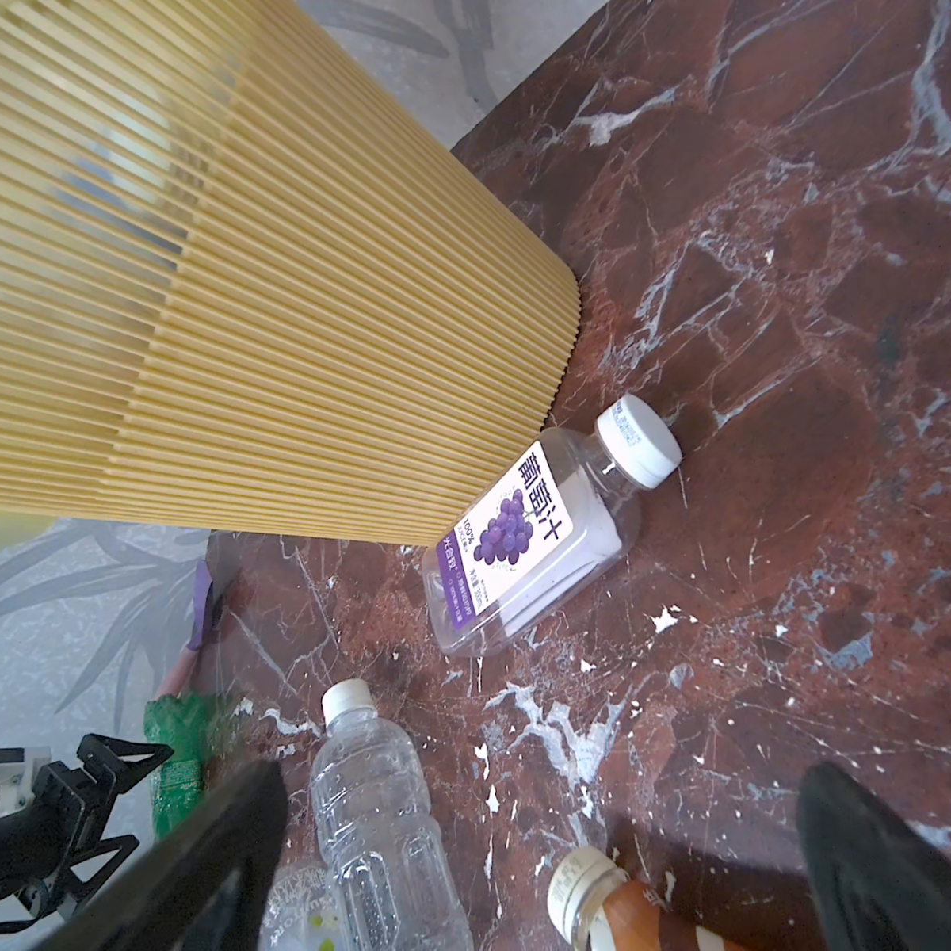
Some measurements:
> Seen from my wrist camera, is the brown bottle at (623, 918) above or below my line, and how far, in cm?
down by 14.0 cm
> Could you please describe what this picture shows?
A gripper's-eye view shows several plastic bottles lying on a reddish-brown marbled surface next to a ribbed yellow container, with another robotic gripper and a green item at the left.
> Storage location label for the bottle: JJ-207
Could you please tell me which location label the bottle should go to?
The bottle should go to location JJ-207.
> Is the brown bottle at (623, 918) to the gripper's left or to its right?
right
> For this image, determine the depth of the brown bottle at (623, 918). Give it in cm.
about 20.0 cm
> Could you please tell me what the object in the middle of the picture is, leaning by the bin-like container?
It is a clear plastic grape juice bottle with a white cap.
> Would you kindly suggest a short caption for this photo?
Plastic bottles on a marbled surface
